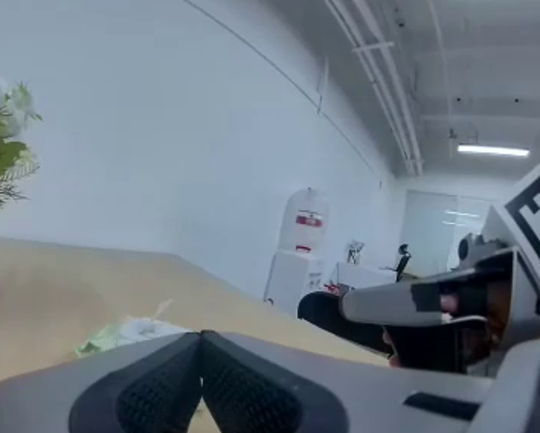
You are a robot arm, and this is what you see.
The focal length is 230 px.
Seen from the camera, of the point at 362,311 and the pack near 124,334 the further one is the pack near 124,334.
Between the point at 77,209 and the point at 270,176, the greater distance from the camera belongs to the point at 270,176.
The depth of the point at 121,122 is 0.782 metres.
